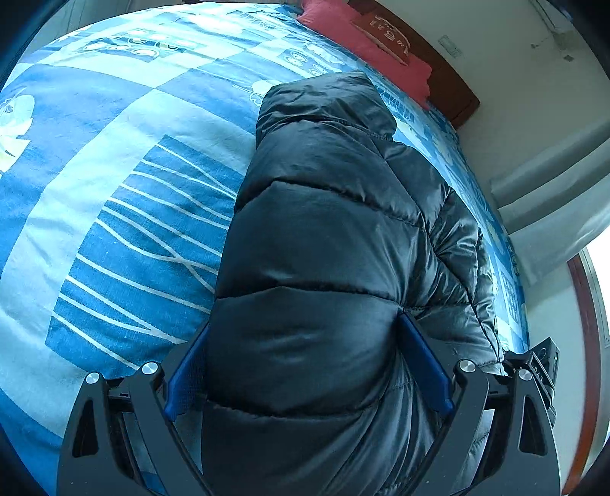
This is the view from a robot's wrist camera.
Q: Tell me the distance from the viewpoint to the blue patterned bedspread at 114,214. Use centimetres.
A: 8.7
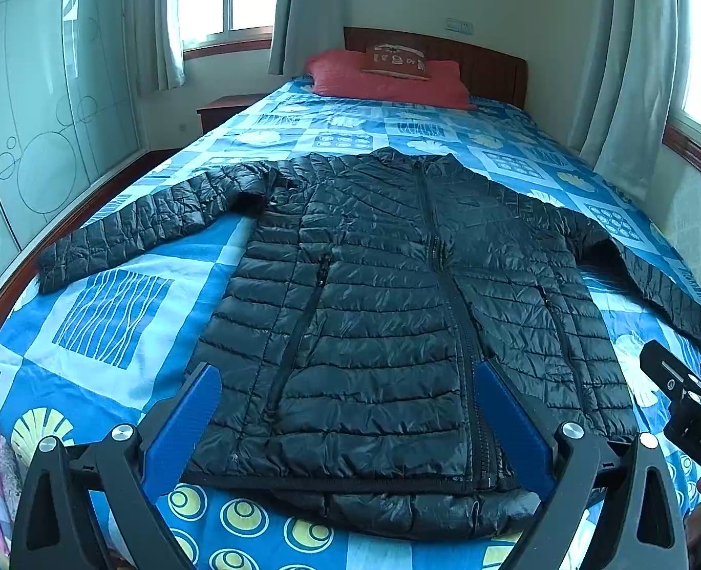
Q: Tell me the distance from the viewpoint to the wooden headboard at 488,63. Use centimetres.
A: 144.7
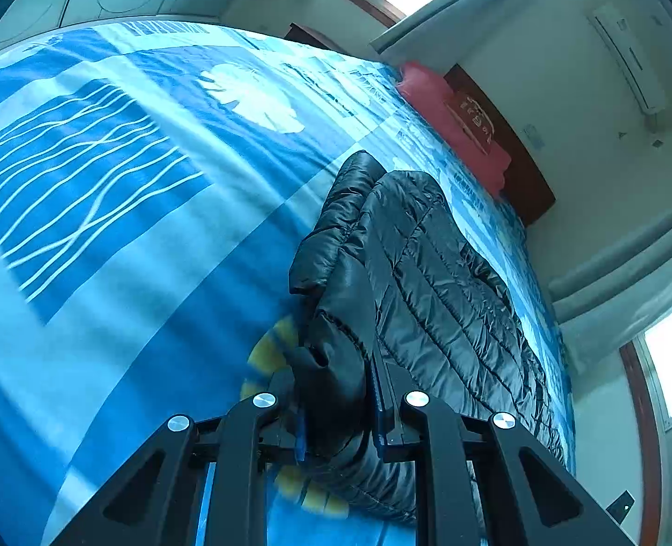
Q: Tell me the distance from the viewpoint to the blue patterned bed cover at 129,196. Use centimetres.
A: 13.3
